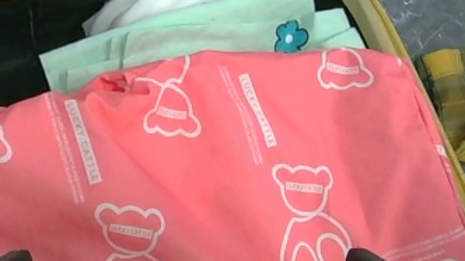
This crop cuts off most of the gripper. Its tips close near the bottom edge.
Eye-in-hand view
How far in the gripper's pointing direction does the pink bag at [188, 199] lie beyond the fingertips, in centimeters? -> 9.1
